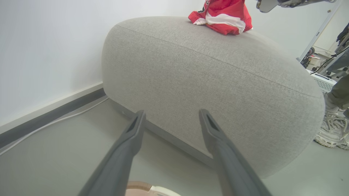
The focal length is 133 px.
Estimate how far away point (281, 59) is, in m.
0.270
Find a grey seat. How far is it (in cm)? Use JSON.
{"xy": [207, 82], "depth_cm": 25.8}
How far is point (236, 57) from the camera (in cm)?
25.6
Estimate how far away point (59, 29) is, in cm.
35.4
